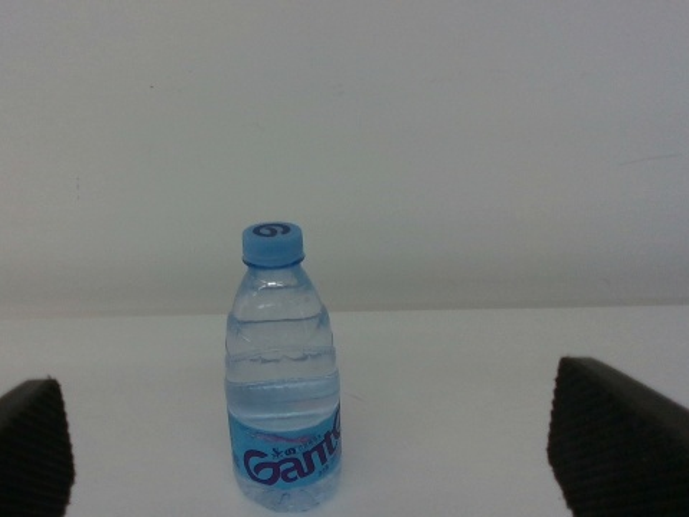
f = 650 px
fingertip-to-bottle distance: 9 inches
